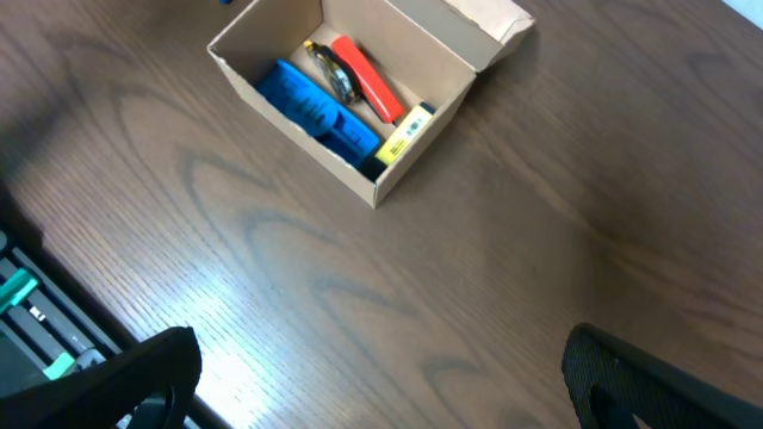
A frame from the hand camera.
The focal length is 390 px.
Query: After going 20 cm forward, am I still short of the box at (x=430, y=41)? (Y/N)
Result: Y
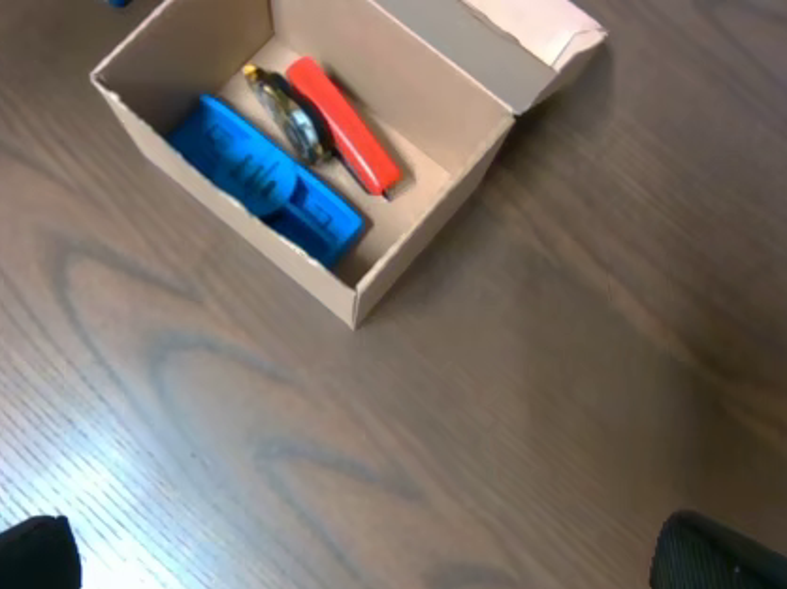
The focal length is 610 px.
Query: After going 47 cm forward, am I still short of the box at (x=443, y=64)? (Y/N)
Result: N
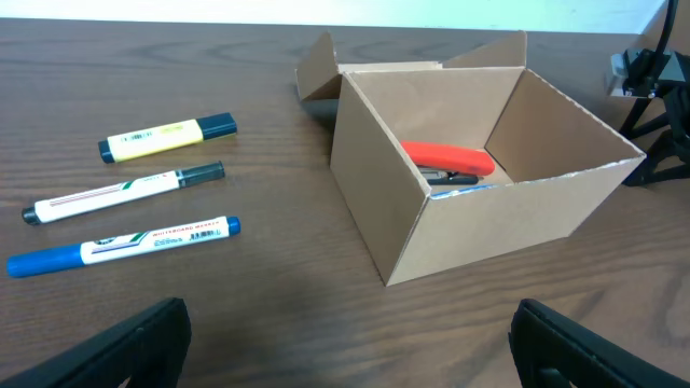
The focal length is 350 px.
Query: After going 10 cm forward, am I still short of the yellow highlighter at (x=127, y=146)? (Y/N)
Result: Y
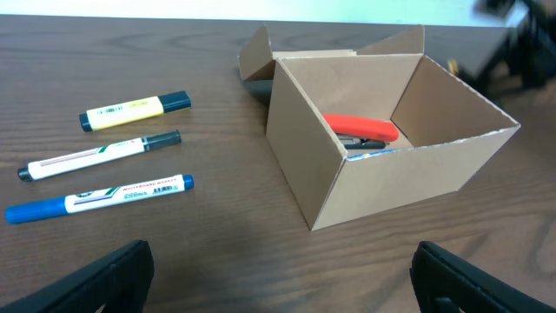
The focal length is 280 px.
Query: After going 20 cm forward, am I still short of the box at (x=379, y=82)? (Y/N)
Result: Y
